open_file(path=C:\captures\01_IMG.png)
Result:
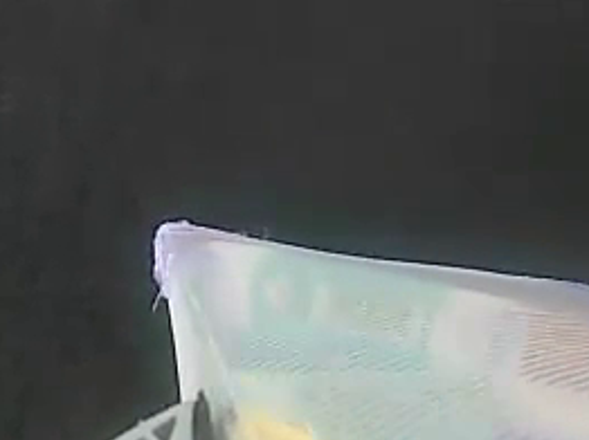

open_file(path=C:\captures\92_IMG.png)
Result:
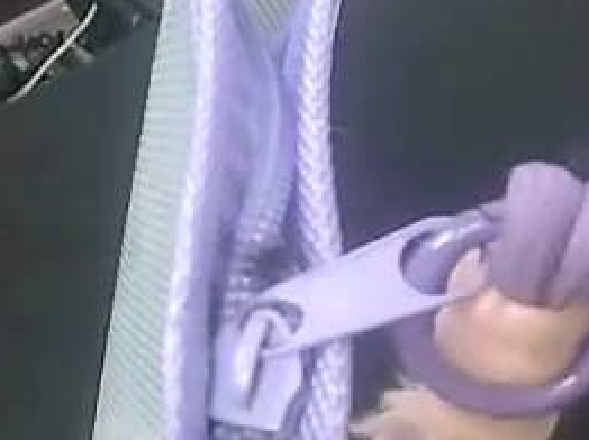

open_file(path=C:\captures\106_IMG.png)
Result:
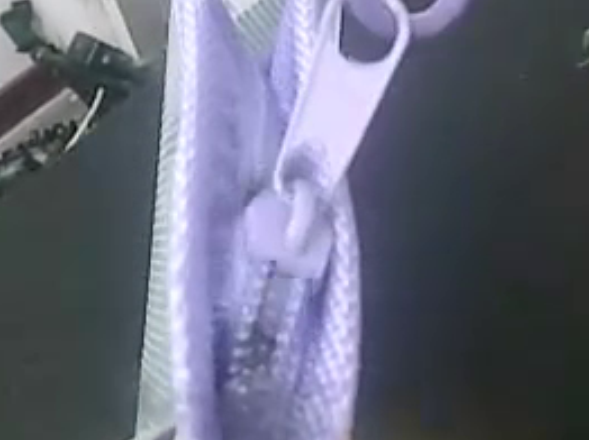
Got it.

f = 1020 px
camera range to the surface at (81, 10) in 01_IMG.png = 294 millimetres.
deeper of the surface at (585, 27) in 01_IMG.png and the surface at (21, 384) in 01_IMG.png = The surface at (585, 27) in 01_IMG.png.
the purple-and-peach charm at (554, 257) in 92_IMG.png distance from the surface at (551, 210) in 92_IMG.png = 5 millimetres.
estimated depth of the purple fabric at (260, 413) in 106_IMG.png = 117 millimetres.
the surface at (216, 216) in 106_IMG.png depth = 123 millimetres.
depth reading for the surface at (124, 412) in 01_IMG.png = 281 millimetres.
